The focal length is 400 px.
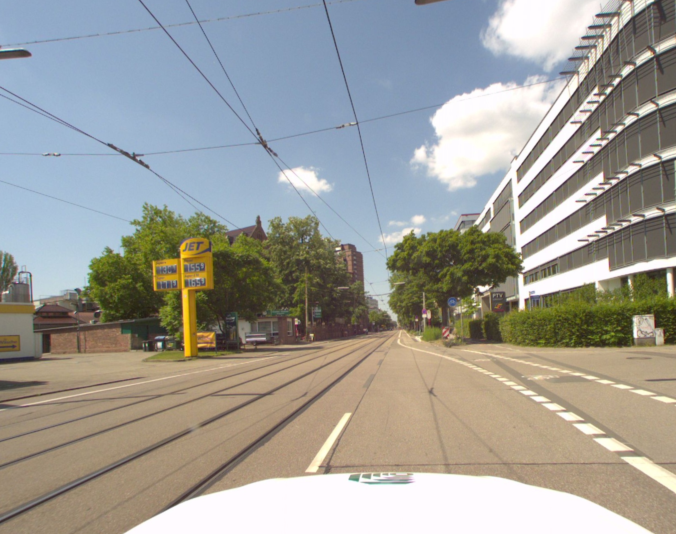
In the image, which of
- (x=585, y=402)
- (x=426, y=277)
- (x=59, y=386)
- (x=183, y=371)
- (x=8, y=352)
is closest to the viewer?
(x=585, y=402)

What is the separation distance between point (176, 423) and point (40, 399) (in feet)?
26.5

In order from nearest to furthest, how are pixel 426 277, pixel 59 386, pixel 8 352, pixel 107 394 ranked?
pixel 107 394 → pixel 59 386 → pixel 426 277 → pixel 8 352

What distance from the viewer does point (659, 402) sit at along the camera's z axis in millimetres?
6045

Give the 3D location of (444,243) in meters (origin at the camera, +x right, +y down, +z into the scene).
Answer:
(7.62, -1.60, 28.02)

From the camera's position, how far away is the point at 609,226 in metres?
26.9

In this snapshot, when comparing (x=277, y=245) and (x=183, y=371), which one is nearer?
(x=183, y=371)

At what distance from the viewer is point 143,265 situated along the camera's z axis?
5418cm

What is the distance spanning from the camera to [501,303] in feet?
171

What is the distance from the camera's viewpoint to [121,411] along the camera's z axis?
8692 millimetres

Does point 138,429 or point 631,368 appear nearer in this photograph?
point 138,429

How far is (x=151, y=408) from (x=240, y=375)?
21.9 feet

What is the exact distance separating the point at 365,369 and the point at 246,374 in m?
4.59

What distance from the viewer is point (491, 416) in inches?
233

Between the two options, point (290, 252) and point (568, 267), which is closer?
point (568, 267)

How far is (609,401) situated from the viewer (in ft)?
20.7

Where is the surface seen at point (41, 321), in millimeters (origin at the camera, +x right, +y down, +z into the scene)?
(-39684, 7600, 57329)

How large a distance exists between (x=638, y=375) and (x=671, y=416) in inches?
166

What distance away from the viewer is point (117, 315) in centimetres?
5536

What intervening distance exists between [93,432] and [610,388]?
977 cm

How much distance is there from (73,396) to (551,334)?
19529mm

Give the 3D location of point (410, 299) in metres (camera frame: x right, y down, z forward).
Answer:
(12.27, 5.31, 64.98)

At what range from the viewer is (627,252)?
24425mm
